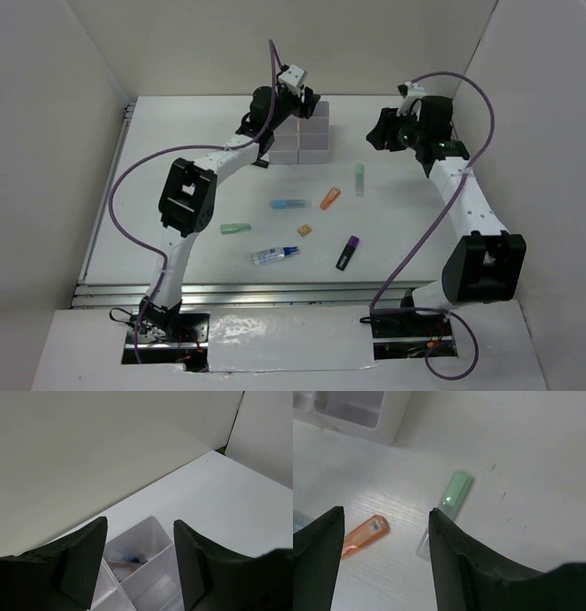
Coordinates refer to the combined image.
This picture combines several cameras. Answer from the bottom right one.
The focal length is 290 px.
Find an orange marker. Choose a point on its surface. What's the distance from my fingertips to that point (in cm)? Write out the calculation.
Where the fingertips would meet: pixel (385, 514), depth: about 14.9 cm
Orange marker: pixel (364, 534), depth: about 37.6 cm
Forward = object depth - fingertip depth = 37.6 - 14.9 = 22.7 cm
Right of the fingertips: about -3.6 cm
Down from the fingertips: about 5.6 cm
Total distance = sqrt(forward^2 + right^2 + down^2) = sqrt(22.7^2 + (-3.6)^2 + 5.6^2) = 23.7 cm
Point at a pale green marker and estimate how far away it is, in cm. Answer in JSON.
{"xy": [450, 501], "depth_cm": 35.7}
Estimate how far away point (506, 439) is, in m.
0.36
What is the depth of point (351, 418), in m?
0.42
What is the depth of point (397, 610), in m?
0.36
